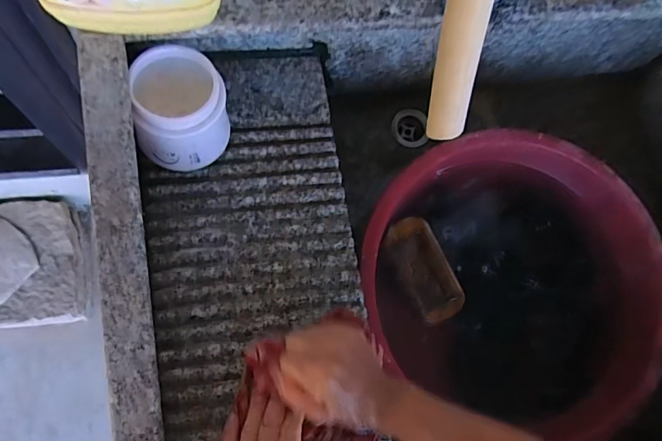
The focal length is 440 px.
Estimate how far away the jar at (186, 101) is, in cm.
44.2
